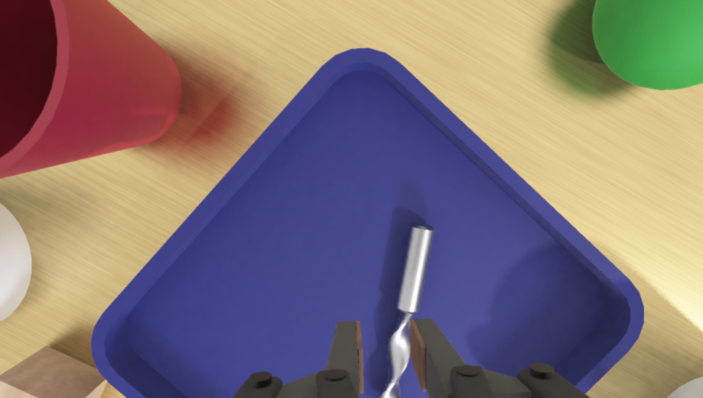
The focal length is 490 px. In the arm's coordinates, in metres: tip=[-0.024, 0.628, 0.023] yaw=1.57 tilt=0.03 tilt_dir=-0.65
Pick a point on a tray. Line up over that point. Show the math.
Tray: pixel (344, 251)
Where the gripper would land: (373, 260)
Offset right in the image ≈ -0.014 m
Offset up in the image ≈ 0.005 m
Image right, in the arm's axes = (cos(yaw), sin(yaw)) = (cos(1.57), sin(1.57)) = (0.001, 1.000)
Image up, in the arm's axes = (-sin(yaw), cos(yaw)) = (-1.000, 0.001)
Move = offset right · image right + offset up · image up = -0.014 · (0.001, 1.000) + 0.005 · (-1.000, 0.001) = (-0.005, -0.014) m
New position = tip + move = (-0.024, 0.628) + (-0.005, -0.014) = (-0.029, 0.614) m
Length of the move = √((-0.005)² + (-0.014)²) = 0.015 m
Lined up already (within 0.02 m)? 0.015 < 0.02, so yes
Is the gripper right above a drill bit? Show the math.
Drill bit: pixel (407, 303)
Where the gripper would land: (373, 260)
Offset right in the image ≈ 0.015 m
Offset up in the image ≈ -0.018 m
Image right, in the arm's axes = (cos(yaw), sin(yaw)) = (cos(1.57), sin(1.57)) = (0.001, 1.000)
Image up, in the arm's axes = (-sin(yaw), cos(yaw)) = (-1.000, 0.001)
Move = offset right · image right + offset up · image up = 0.015 · (0.001, 1.000) + (-0.018) · (-1.000, 0.001) = (0.018, 0.015) m
New position = tip + move = (-0.024, 0.628) + (0.018, 0.015) = (-0.006, 0.643) m
Length of the move = √(0.018² + 0.015²) = 0.023 m
Lined up (within 0.02 m)? 0.023 ≥ 0.02, so no
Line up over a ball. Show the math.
Ball: pixel (651, 41)
Where the gripper would land: (373, 260)
Offset right in the image ≈ 0.105 m
Offset up in the image ≈ 0.092 m
Image right, in the arm's axes = (cos(yaw), sin(yaw)) = (cos(1.57), sin(1.57)) = (0.001, 1.000)
Image up, in the arm's axes = (-sin(yaw), cos(yaw)) = (-1.000, 0.001)
Move = offset right · image right + offset up · image up = 0.105 · (0.001, 1.000) + 0.092 · (-1.000, 0.001) = (-0.092, 0.105) m
New position = tip + move = (-0.024, 0.628) + (-0.092, 0.105) = (-0.116, 0.733) m
Length of the move = √((-0.092)² + 0.105²) = 0.140 m
Lined up already (within 0.02 m)? 0.140 ≥ 0.02, so no
